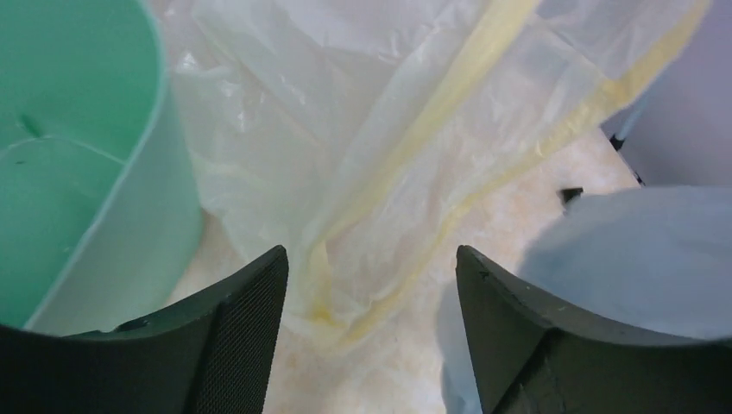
Input: From where the camera sits, does the spot at (273, 141) lie nearer than the spot at (491, 214)? True or false?
Output: True
Input: Let me know the depth of the spot at (557, 366).
Output: ~6.8 cm
Input: Where along the depth axis is the spot at (482, 149), counting from the camera?
Output: ~46.3 cm
